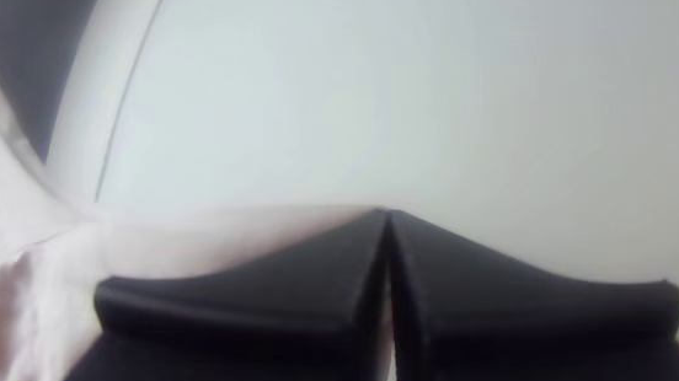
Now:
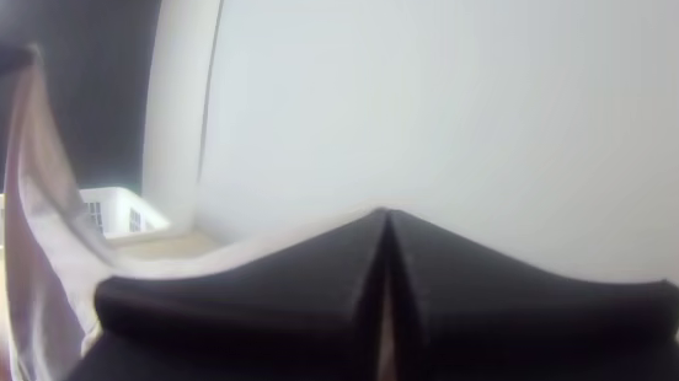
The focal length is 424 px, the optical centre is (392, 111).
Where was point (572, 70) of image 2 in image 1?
[472, 190]
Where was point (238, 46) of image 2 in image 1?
[153, 83]
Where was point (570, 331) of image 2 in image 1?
on the gripper
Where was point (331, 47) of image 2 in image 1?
[241, 112]
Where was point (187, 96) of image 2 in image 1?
[96, 119]
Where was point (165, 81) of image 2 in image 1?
[79, 96]
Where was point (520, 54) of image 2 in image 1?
[424, 164]
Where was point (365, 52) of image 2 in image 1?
[273, 126]
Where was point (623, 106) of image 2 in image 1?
[517, 233]
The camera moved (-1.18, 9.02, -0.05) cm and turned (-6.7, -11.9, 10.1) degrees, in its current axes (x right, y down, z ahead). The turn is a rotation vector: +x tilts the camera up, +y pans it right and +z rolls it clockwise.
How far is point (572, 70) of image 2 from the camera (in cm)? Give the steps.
Same point in image 1: (472, 190)
Lens distortion: too large to triangulate
Estimated depth ≈ 71.0 cm
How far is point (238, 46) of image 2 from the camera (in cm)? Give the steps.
Same point in image 1: (153, 83)
Lens distortion: too large to triangulate
Estimated depth ≈ 128.0 cm
